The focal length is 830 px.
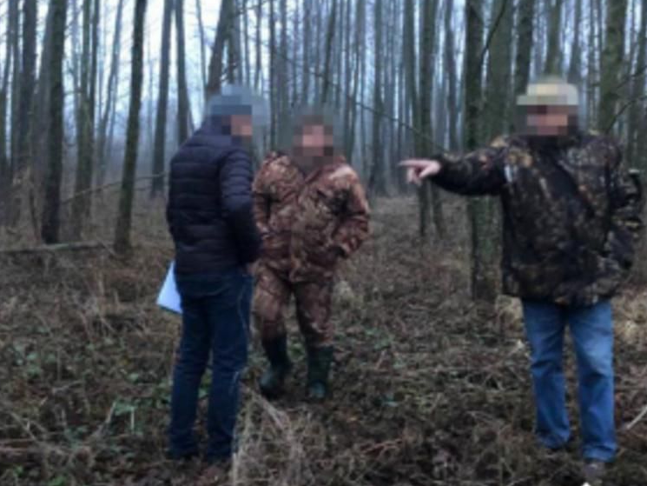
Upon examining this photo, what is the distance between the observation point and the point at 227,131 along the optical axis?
4216mm

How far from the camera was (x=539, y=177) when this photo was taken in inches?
161

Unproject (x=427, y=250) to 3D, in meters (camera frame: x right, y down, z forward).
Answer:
(1.45, 0.11, 11.70)

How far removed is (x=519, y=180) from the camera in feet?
13.6

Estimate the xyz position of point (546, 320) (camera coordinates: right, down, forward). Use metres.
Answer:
(1.11, 0.39, 4.21)

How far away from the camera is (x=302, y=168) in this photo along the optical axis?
17.2ft

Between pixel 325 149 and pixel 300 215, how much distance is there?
0.44 metres

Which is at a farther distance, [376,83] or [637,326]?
[376,83]

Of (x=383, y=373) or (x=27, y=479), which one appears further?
(x=383, y=373)

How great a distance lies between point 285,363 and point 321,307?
45cm

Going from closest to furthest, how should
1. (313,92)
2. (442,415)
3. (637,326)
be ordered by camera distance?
1. (442,415)
2. (637,326)
3. (313,92)

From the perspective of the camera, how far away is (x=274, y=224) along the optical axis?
17.2 ft

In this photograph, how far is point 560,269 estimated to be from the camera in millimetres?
4053

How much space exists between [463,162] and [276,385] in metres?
2.01

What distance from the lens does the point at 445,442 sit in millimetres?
4407

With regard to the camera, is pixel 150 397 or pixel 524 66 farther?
pixel 524 66

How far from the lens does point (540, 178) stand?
4.10 meters

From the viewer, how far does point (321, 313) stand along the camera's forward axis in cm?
528

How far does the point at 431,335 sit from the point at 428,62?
7706mm

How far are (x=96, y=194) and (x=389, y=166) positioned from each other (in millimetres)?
21496

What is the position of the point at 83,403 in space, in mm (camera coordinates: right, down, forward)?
(-1498, 1004, 5116)

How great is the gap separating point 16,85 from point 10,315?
452 inches

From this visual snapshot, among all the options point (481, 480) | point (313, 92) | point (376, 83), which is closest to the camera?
point (481, 480)
